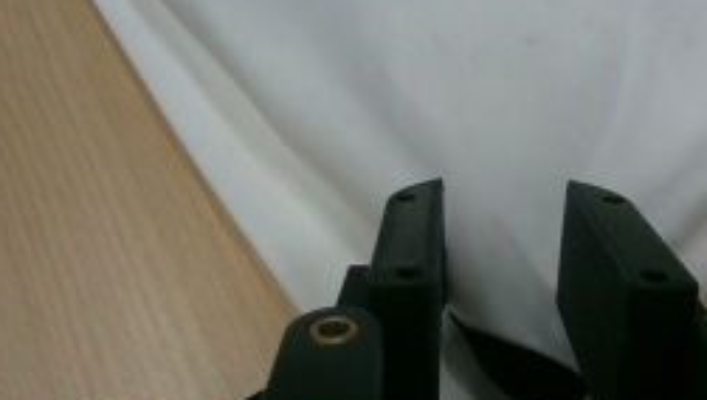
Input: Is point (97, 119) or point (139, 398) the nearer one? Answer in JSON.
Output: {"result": "point (139, 398)"}
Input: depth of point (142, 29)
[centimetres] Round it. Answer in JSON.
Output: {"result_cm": 17}
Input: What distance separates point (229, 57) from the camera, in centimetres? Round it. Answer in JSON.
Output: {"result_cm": 15}
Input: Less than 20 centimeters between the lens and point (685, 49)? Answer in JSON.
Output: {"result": true}
